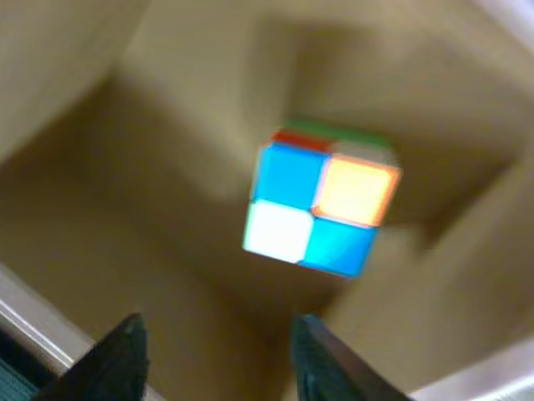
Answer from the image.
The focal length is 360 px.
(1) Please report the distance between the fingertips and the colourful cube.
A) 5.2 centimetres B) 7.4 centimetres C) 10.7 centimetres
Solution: B
